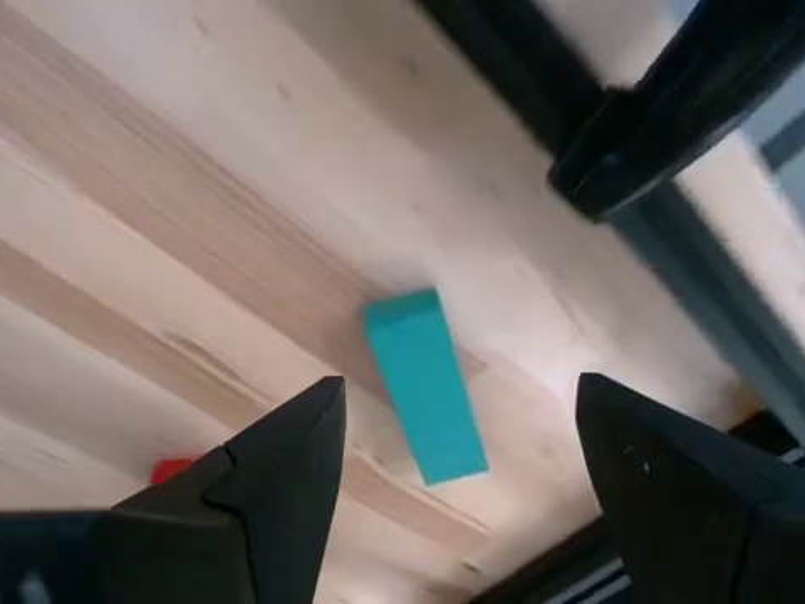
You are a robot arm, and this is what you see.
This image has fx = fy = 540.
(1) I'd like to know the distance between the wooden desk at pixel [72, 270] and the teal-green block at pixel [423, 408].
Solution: About 0.114 meters.
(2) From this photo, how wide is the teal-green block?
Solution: About 0.025 meters.
